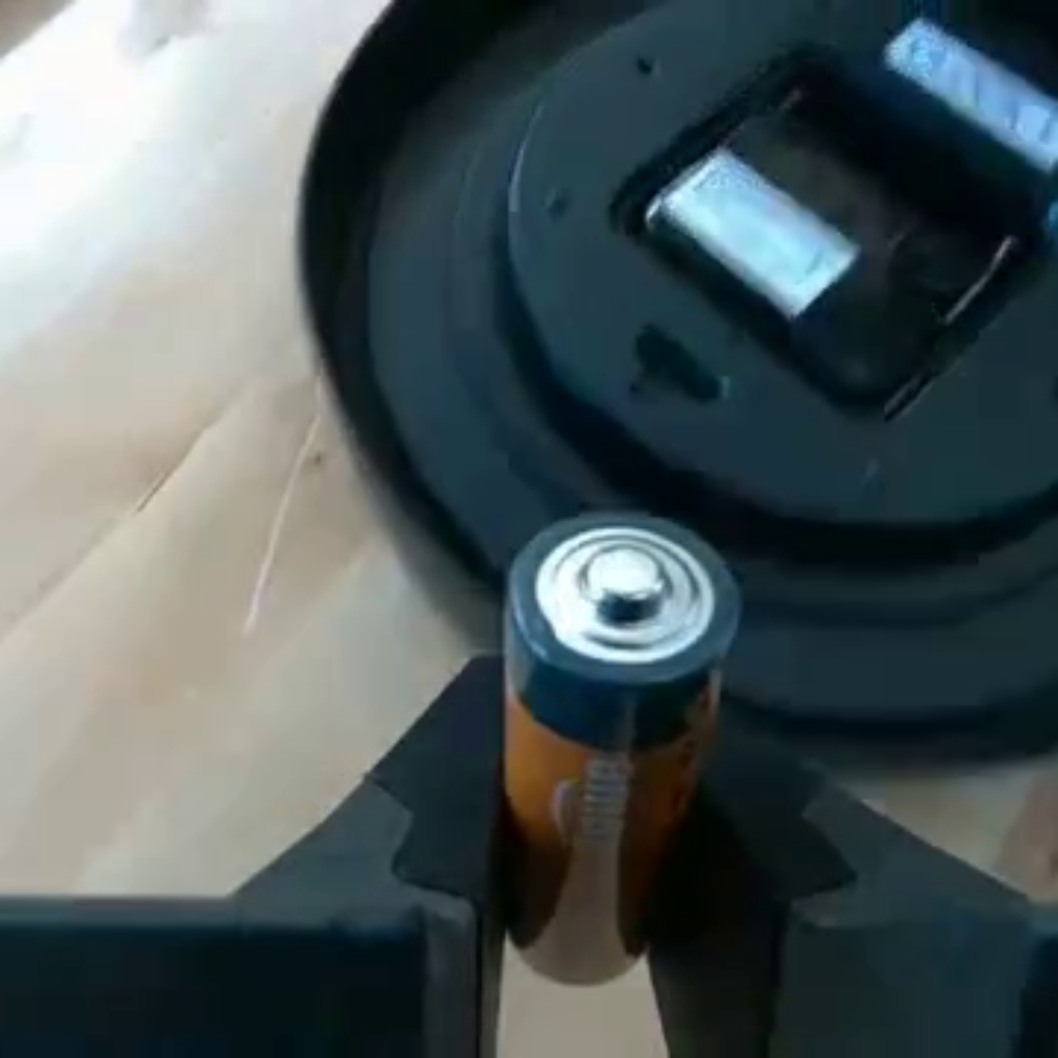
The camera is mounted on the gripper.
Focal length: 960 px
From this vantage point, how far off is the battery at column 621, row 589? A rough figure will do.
6 centimetres

